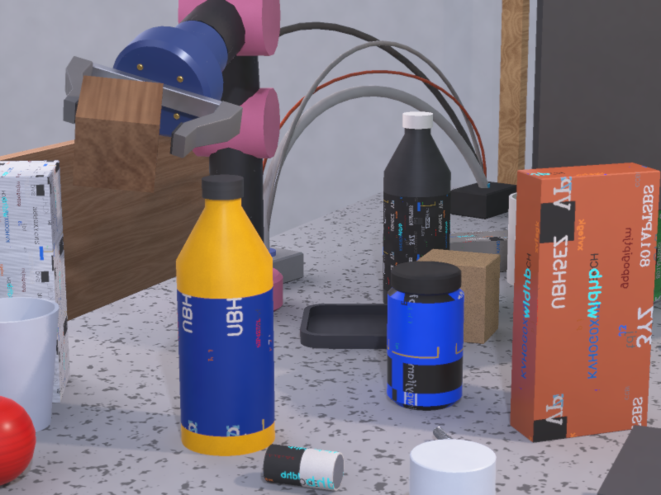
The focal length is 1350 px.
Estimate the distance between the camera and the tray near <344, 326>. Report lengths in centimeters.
Approximately 128.6 centimetres.

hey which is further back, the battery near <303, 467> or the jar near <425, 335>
The jar.

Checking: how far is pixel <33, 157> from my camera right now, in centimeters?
Approximately 168.9 centimetres.

